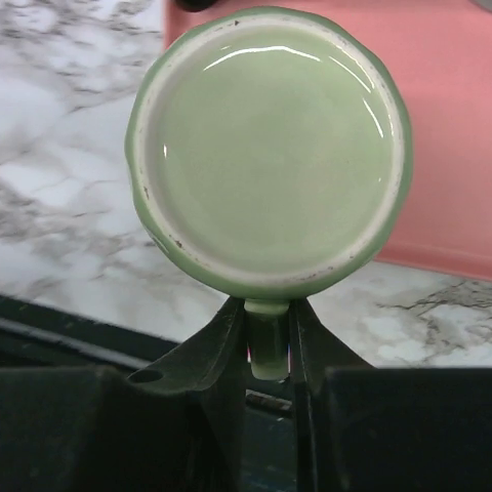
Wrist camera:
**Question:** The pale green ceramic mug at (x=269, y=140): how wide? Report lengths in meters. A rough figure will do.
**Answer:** 0.07 meters

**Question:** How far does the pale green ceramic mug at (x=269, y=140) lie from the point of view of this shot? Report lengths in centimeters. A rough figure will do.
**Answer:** 10 centimeters

